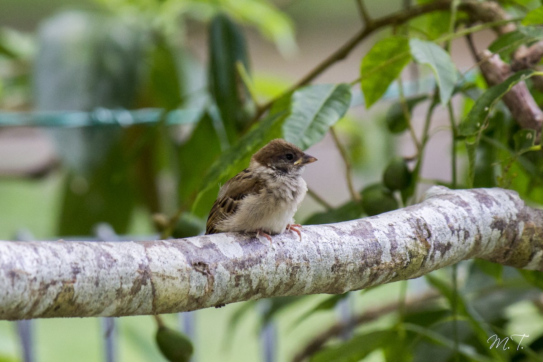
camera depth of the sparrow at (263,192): 70.2 cm
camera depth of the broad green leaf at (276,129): 68.6 cm
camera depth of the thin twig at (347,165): 72.4 cm
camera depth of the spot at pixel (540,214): 65.7 cm
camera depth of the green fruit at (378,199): 71.5 cm
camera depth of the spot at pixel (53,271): 49.4 cm
